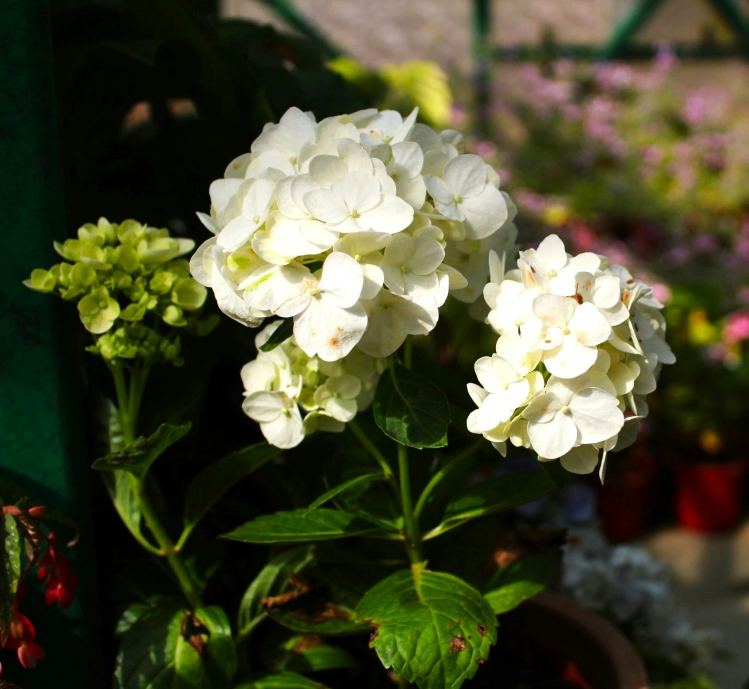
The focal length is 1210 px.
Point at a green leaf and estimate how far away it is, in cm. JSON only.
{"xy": [300, 527], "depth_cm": 61.1}
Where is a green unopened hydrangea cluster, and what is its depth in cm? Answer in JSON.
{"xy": [128, 290], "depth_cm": 60.0}
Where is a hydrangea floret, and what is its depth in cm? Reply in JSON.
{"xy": [353, 229], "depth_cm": 52.8}
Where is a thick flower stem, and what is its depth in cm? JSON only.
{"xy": [139, 487], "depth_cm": 62.0}
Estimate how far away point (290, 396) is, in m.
0.592
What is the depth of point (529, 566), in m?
0.672
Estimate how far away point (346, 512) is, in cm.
62.8
